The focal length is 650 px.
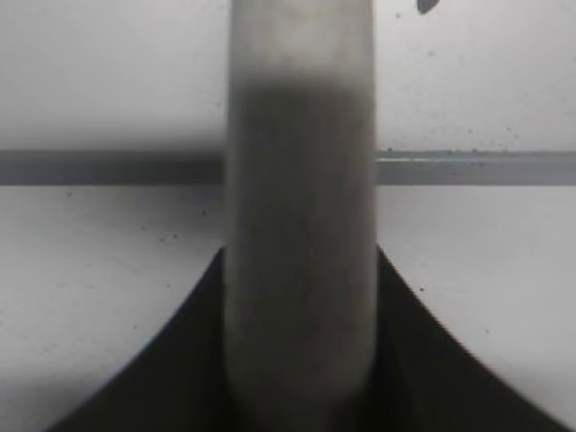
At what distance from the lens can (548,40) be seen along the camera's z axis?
0.14 meters

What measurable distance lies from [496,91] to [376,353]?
0.07m

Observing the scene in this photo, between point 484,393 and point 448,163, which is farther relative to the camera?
point 448,163

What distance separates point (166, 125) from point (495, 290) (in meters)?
0.09

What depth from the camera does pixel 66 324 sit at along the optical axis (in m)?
0.16

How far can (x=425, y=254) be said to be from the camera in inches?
6.08

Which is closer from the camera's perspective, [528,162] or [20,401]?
[528,162]

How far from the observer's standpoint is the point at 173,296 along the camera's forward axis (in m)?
0.16

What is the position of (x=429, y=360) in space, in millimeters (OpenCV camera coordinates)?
(18, 18, 83)

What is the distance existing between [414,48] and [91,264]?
90 mm

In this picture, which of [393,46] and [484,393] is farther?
[393,46]

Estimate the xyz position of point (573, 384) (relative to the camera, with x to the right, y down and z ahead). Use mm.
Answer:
(69, 40, 161)

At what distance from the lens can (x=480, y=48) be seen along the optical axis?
0.14 m

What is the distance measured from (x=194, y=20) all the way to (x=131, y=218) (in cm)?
4.9

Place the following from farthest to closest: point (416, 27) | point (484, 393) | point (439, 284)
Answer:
point (439, 284) > point (416, 27) > point (484, 393)

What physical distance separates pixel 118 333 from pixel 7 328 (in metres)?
0.03

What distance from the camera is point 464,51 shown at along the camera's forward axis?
137 mm

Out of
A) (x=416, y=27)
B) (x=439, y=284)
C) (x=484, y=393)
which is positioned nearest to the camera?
(x=484, y=393)

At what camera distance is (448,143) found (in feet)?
0.47

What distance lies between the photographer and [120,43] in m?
0.14

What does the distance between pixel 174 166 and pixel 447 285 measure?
0.228ft

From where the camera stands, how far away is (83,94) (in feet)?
0.47

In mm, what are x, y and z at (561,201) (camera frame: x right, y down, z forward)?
(63, -3, 150)
